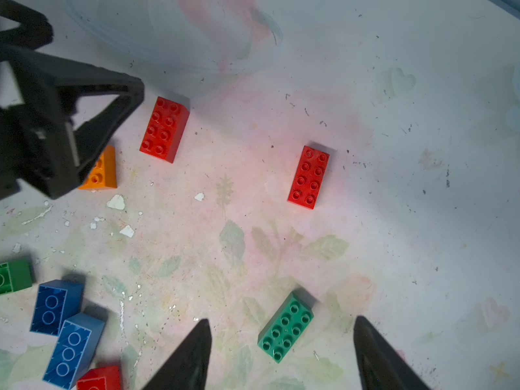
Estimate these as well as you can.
**If tape were laid horizontally from the left edge of the picture, which would it reach using less tape, the red studded plastic brick at (x=313, y=161) or the red lego at (x=101, y=378)?**
the red lego

**A cursor meant for the green brick at (x=291, y=318) was placed on the red lego at (x=101, y=378) by mistake. Which direction, as seen in this photo, corrects it: left or right?**
right

**If the picture were flipped upside down, would the red studded plastic brick at (x=313, y=161) be below the red lego at (x=101, y=378)?**
yes

